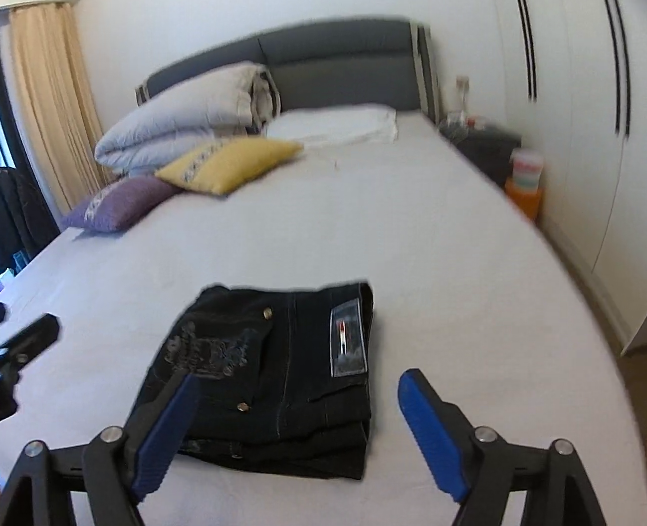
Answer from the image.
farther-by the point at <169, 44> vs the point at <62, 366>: 1.3 metres
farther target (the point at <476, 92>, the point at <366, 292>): The point at <476, 92>
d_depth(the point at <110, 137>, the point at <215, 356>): 1.0 metres
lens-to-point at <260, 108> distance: 1.5 metres
